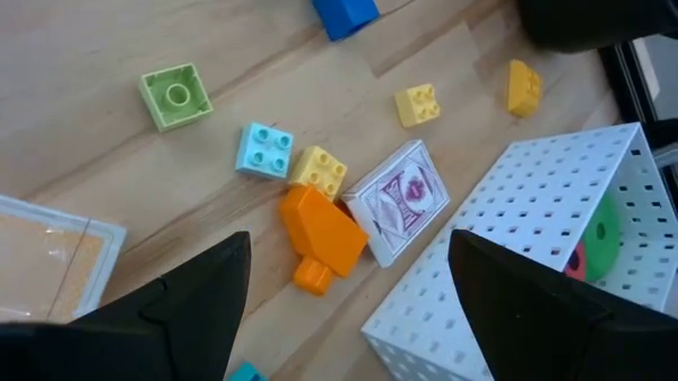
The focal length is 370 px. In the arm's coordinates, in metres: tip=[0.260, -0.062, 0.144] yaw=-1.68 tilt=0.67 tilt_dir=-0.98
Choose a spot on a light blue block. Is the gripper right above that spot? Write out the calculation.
Light blue block: pixel (267, 143)
Spot straight below the gripper: (212, 222)
Gap right in the picture: about 0.031 m
Gap up in the picture: about 0.054 m
Picture right, in the arm's axes = (cos(yaw), sin(yaw)) = (cos(-1.68), sin(-1.68)) = (-0.109, -0.994)
Picture up, in the arm's axes = (-sin(yaw), cos(yaw)) = (0.994, -0.109)
Move = gap right * picture right + gap up * picture up = 0.031 * (-0.109, -0.994) + 0.054 * (0.994, -0.109) = (0.050, -0.037) m
Target = tip + move = (0.260, -0.062) + (0.050, -0.037) = (0.310, -0.099) m
Distance to move = sqrt(0.050^2 + (-0.037)^2) = 0.062 m
Lined up (within 0.02 m)? 0.062 >= 0.02, so no
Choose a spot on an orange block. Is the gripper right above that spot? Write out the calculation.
Orange block: pixel (328, 237)
Spot straight below the gripper: (212, 222)
Gap right in the picture: about 0.071 m
Gap up in the picture: about -0.011 m
Picture right, in the arm's axes = (cos(yaw), sin(yaw)) = (cos(-1.68), sin(-1.68)) = (-0.109, -0.994)
Picture up, in the arm's axes = (-sin(yaw), cos(yaw)) = (0.994, -0.109)
Move = gap right * picture right + gap up * picture up = 0.071 * (-0.109, -0.994) + (-0.011) * (0.994, -0.109) = (-0.019, -0.069) m
Target = tip + move = (0.260, -0.062) + (-0.019, -0.069) = (0.241, -0.131) m
Distance to move = sqrt((-0.019)^2 + (-0.069)^2) = 0.072 m
Lined up (within 0.02 m)? 0.072 >= 0.02, so no
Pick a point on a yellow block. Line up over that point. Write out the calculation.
Yellow block: pixel (320, 171)
Spot straight below the gripper: (212, 222)
Gap right in the picture: about 0.072 m
Gap up in the picture: about 0.036 m
Picture right, in the arm's axes = (cos(yaw), sin(yaw)) = (cos(-1.68), sin(-1.68)) = (-0.109, -0.994)
Picture up, in the arm's axes = (-sin(yaw), cos(yaw)) = (0.994, -0.109)
Move = gap right * picture right + gap up * picture up = 0.072 * (-0.109, -0.994) + 0.036 * (0.994, -0.109) = (0.028, -0.075) m
Target = tip + move = (0.260, -0.062) + (0.028, -0.075) = (0.288, -0.137) m
Distance to move = sqrt(0.028^2 + (-0.075)^2) = 0.080 m
Already lined up (within 0.02 m)? 0.080 >= 0.02, so no
